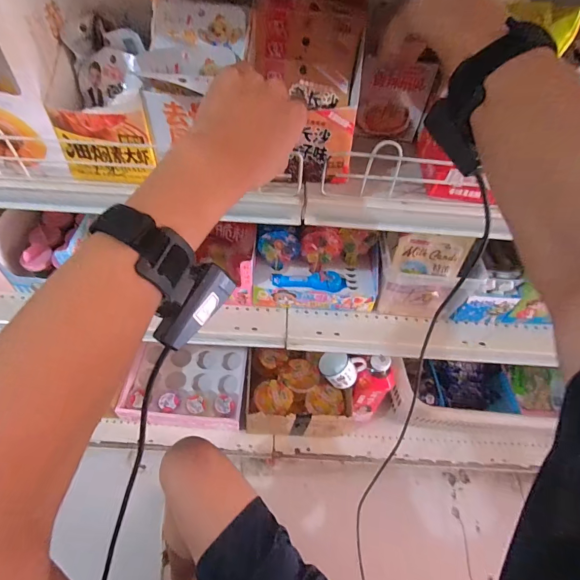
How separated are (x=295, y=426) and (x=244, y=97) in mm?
788

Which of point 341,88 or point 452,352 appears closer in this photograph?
point 341,88

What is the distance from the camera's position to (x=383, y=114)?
1.612ft

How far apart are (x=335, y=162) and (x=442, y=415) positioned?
25.95 inches

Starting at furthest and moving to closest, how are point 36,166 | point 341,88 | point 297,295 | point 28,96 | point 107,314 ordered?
point 297,295, point 341,88, point 36,166, point 28,96, point 107,314

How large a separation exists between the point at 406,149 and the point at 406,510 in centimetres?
90.5

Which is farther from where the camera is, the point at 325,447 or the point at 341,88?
the point at 325,447

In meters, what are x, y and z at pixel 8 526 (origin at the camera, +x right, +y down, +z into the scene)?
(-0.127, 0.107, 0.156)

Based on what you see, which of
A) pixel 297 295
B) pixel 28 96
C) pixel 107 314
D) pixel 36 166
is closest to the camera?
pixel 107 314

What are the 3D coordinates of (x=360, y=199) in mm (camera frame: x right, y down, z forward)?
(77, -98, 418)

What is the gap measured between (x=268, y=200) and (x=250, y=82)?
0.133 m

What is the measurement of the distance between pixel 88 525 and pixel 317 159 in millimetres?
1079

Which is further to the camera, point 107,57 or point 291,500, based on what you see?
point 291,500

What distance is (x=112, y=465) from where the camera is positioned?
0.996m

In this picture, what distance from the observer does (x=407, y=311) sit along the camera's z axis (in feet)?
2.194

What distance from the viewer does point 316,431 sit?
90.6cm

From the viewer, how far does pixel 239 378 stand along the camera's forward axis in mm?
968

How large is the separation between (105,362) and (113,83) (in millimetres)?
318

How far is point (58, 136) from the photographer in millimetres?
372

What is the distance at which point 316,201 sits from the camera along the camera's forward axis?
42.0 cm

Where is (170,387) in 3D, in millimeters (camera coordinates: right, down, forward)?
(-330, 270, 996)

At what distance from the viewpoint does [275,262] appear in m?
0.641

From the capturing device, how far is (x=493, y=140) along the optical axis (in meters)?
0.268
